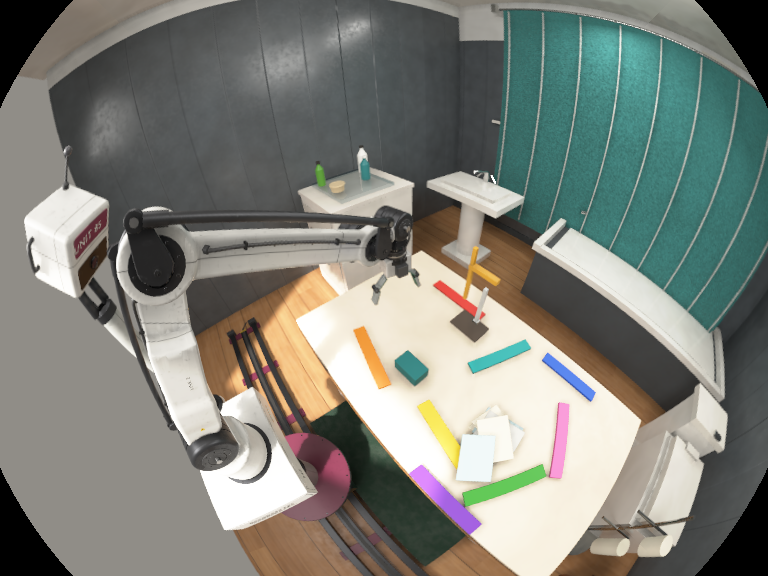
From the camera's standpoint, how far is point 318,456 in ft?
3.385

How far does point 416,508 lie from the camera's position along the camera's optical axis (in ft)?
3.229

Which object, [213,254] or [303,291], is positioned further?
[303,291]

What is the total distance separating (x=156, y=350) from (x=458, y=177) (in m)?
2.329

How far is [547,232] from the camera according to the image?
1707mm

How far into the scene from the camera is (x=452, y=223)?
2.903m

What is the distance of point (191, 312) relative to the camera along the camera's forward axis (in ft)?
5.819

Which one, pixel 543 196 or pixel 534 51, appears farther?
pixel 543 196

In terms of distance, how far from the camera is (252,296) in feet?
6.985

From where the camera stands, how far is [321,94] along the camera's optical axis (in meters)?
1.496

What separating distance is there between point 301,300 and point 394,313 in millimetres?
1381

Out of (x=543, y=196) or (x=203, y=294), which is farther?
(x=543, y=196)

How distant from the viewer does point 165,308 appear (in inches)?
11.45

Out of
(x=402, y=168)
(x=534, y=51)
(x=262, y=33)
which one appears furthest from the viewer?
(x=402, y=168)

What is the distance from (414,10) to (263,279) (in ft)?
9.506

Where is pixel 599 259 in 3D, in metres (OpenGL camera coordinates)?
(1.709, 0.226, -1.512)

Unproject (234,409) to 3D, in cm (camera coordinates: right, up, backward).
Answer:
(-47.1, -38.2, -64.6)

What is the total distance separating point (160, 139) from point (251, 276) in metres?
1.367

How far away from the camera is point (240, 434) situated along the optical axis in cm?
49.3

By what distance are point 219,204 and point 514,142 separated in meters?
2.533

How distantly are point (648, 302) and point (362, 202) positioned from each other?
7.252 ft

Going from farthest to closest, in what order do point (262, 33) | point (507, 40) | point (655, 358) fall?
point (507, 40) > point (655, 358) > point (262, 33)

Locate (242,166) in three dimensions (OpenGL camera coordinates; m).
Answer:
(-1.005, 0.863, -1.481)
